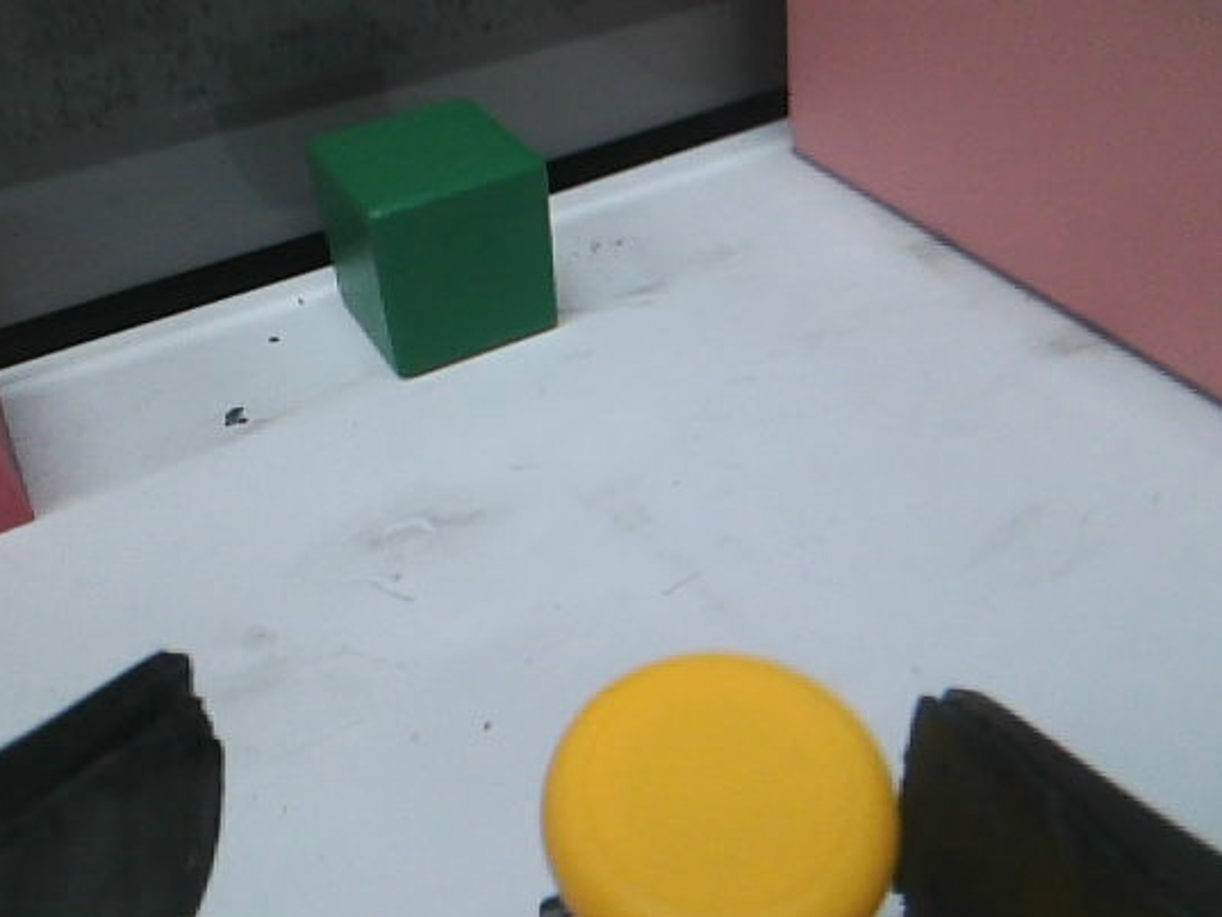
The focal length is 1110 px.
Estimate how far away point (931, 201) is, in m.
0.322
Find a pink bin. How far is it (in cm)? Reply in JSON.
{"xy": [1102, 146], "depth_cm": 26.0}
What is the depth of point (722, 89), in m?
0.385
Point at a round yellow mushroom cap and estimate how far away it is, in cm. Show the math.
Position in the image: (722, 829)
Opposite edges: (545, 823), (897, 823)
Apparent size = 897 - 545 = 352 px
Physical size ≈ 3.6 cm
Distance = focal length × physical size / apparent size = 1110 × 3.6 / 352 = 11.4 cm
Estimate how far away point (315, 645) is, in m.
0.236
